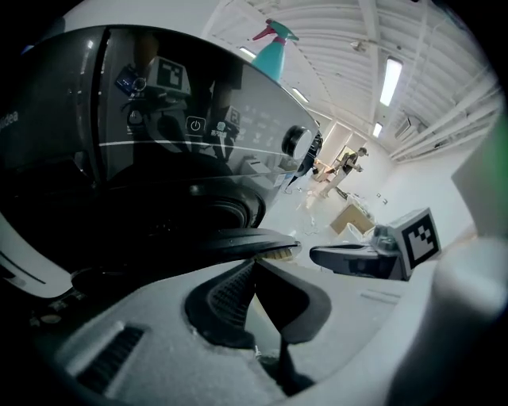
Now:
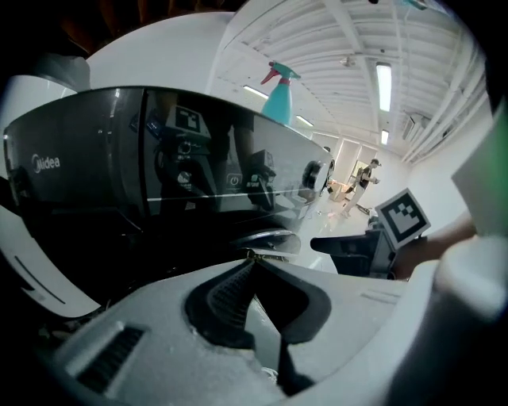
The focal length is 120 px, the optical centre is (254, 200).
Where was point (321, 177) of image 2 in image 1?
[302, 144]
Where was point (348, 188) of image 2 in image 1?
[330, 169]
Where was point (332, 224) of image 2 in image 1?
[309, 201]
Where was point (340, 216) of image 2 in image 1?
[318, 195]
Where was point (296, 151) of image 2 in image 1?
[277, 107]
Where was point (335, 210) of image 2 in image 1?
[315, 189]
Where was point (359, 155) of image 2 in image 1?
[348, 140]
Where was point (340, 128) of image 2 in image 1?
[335, 110]
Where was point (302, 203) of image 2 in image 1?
[279, 172]
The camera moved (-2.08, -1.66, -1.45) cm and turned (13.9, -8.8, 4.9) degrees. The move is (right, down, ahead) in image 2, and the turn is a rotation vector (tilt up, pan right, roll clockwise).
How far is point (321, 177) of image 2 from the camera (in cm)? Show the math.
In image 1: (302, 144)
Lens distortion: too large to triangulate
Depth by eye ≈ 23.2 cm
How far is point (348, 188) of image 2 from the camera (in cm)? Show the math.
In image 1: (330, 169)
Lens distortion: too large to triangulate
Depth by eye ≈ 386.4 cm
